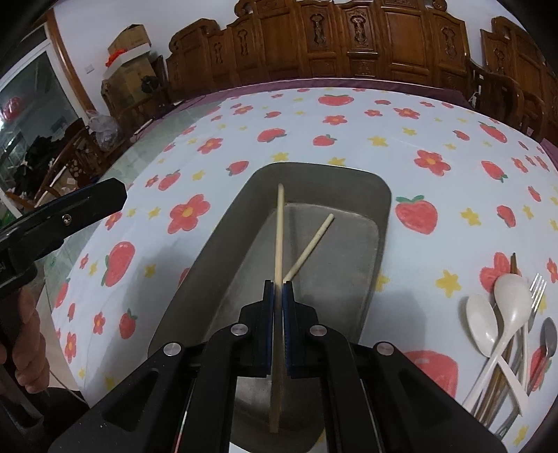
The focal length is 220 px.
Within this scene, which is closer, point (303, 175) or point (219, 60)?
point (303, 175)

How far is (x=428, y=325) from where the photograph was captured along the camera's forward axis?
0.414 ft

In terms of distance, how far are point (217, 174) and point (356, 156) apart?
20.4cm

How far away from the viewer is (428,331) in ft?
0.41

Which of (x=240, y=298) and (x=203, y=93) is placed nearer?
(x=240, y=298)

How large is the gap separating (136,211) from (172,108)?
1.47 meters

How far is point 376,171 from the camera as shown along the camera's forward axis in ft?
0.77

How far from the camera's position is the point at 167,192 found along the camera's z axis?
322 mm

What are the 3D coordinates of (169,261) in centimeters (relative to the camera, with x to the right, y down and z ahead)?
(-12.7, 3.1, 23.0)

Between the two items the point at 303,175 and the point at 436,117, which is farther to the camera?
the point at 436,117

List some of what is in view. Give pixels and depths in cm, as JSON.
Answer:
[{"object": "held chopstick", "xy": [278, 241], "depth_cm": 15.6}]

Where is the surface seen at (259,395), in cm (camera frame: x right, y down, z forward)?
(-1.4, 12.1, 12.9)

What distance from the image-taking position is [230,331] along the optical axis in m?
0.08

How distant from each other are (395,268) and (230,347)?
0.15 meters

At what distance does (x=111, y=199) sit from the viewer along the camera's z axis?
0.09 metres

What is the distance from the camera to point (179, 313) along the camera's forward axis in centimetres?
13.8

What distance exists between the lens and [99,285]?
0.24 metres

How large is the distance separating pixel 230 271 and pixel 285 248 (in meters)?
0.06
